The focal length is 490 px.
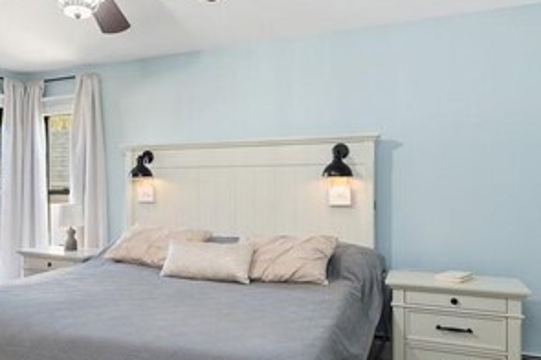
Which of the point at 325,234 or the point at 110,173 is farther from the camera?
the point at 110,173

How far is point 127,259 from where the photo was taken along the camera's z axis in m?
3.32

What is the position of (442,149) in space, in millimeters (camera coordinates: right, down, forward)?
(1147, -198, 3655)

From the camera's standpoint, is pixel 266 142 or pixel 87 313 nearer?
pixel 87 313

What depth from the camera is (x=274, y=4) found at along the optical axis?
324cm

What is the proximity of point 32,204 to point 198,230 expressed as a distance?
6.77ft

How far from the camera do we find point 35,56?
4.06 meters

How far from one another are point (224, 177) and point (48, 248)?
201 centimetres

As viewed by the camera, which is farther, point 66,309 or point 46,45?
point 46,45

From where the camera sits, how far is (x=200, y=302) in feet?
7.90

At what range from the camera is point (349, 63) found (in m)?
3.83

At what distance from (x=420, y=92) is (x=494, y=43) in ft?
1.70

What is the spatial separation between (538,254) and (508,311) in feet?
2.37

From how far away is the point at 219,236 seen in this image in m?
3.85

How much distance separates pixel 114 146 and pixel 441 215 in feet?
9.15

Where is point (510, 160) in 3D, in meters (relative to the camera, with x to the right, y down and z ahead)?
(1.53, -0.11, 3.54)

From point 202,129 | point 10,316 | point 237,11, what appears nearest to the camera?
point 10,316

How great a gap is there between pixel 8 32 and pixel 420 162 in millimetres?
3180

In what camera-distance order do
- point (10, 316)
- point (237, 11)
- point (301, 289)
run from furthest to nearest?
point (237, 11) → point (301, 289) → point (10, 316)

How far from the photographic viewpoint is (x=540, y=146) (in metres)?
3.50

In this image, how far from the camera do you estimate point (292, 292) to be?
2.65m

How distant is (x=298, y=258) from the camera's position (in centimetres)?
298

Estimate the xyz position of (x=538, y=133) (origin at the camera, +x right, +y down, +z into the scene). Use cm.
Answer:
(167, -29, 351)
